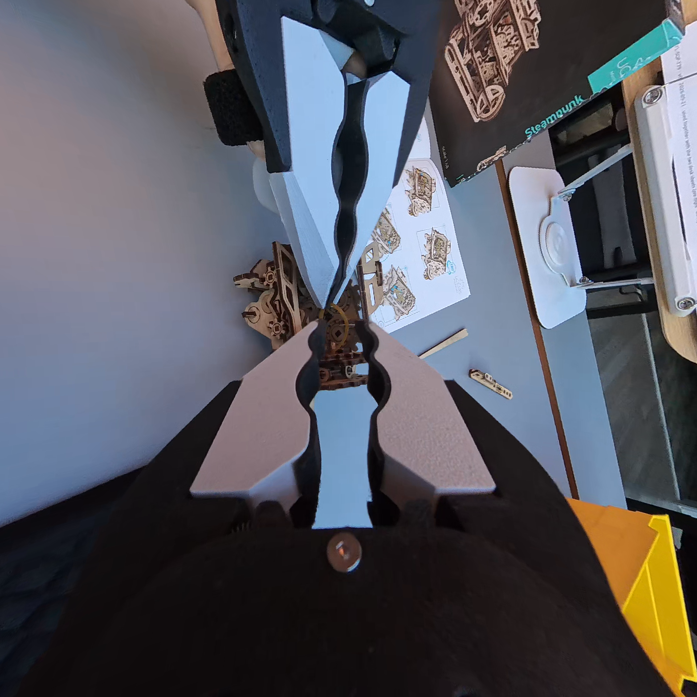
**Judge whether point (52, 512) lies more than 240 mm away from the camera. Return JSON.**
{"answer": false}

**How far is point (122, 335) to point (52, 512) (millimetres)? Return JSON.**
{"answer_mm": 90}

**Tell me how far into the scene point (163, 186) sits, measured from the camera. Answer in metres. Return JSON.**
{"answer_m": 0.181}

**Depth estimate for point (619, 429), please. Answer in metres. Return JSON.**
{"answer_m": 2.538}

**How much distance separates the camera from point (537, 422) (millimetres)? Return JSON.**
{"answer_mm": 391}

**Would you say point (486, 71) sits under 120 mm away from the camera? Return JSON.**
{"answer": false}

